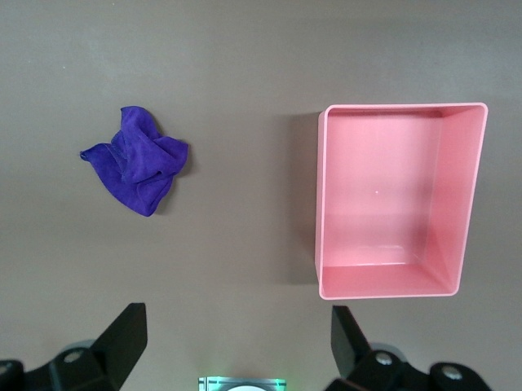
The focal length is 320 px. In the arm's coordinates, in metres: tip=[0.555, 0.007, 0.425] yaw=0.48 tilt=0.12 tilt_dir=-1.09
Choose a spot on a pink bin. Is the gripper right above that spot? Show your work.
Pink bin: pixel (320, 204)
Going straight down, the gripper lands at: (254, 173)
Gap right in the picture ≈ 0.111 m
Gap up in the picture ≈ -0.043 m
Picture right, in the arm's axes = (cos(yaw), sin(yaw)) = (cos(0.48), sin(0.48)) = (0.887, 0.462)
Picture up, in the arm's axes = (-sin(yaw), cos(yaw)) = (-0.462, 0.887)
Move = gap right × picture right + gap up × picture up = 0.111 × (0.887, 0.462) + (-0.043) × (-0.462, 0.887) = (0.118, 0.013) m
New position = tip + move = (0.555, 0.007) + (0.118, 0.013) = (0.673, 0.020) m
Length of the move = √(0.118² + 0.013²) = 0.119 m
Lined up (within 0.02 m)? 0.119 ≥ 0.02, so no
